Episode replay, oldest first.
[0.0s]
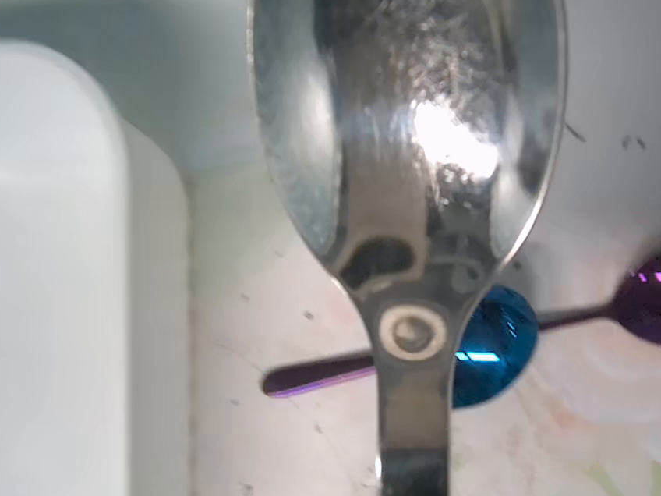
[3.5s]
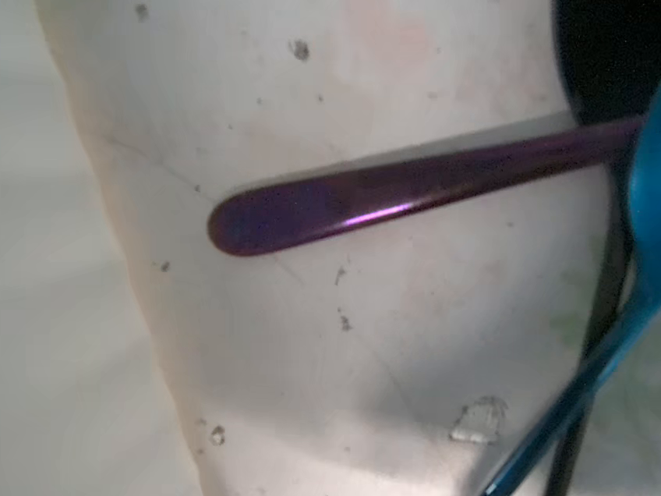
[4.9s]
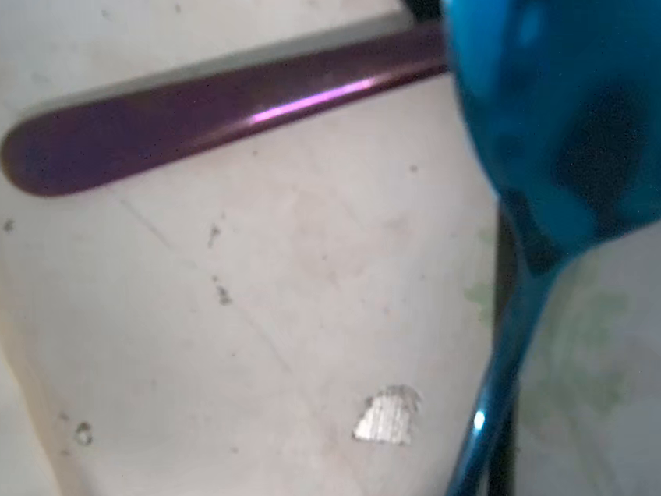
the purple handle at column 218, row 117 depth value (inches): 3.1
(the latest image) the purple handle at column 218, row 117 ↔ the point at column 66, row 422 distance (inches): 2.4
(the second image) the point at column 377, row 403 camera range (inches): 4.2
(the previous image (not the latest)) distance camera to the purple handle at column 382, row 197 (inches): 3.8
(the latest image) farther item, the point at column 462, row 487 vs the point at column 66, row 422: point at column 66, row 422
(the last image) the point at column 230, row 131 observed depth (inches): 3.1
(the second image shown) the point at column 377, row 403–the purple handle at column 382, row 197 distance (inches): 1.6
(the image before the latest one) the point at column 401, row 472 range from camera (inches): 4.3
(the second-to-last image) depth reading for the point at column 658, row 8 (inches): 3.0
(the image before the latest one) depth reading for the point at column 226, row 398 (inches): 4.7
